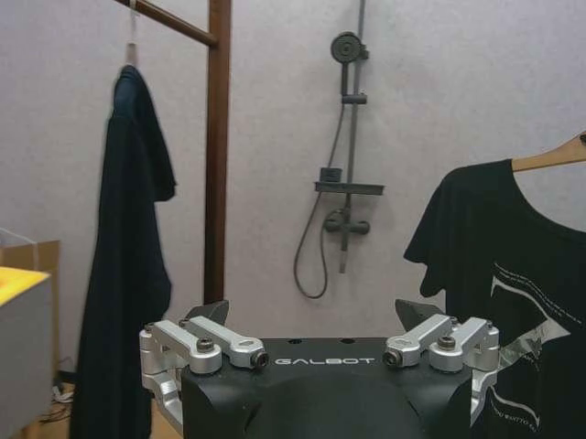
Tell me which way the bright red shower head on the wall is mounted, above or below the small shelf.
The shower head is above the small shelf, but it is dark grey or black rather than bright red.
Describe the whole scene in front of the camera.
A black and silver gripper marked GALBOT sits at the bottom of the view, facing a pale wall with a dark shower set mounted on it. A dark garment hangs from a wooden rail on the left, and a black T-shirt with a pale printed design hangs on a wooden hanger on the right. Part of a light-coloured box or cabinet with a yellow top shows at the left edge.
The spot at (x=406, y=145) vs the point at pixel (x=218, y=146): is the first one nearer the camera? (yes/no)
No
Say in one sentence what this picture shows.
It shows a robot gripper in a room with dark clothes hanging on either side and a shower set on the wall behind.
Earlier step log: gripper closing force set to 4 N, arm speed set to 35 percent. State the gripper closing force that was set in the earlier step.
4 N
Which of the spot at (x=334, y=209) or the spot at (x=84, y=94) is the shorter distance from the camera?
The spot at (x=334, y=209)
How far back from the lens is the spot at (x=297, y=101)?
About 4.4ft
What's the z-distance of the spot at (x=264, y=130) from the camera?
About 4.6ft
